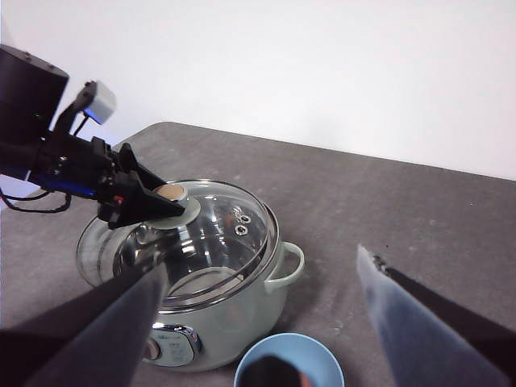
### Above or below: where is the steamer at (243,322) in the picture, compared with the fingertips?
Below.

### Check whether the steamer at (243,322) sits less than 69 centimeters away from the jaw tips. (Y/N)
Y.

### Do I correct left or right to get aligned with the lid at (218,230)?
Left.

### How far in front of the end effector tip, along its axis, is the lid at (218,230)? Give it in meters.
0.379 meters.

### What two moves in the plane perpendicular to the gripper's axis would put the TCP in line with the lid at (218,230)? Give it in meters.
0.070 meters to the left / 0.181 meters down.

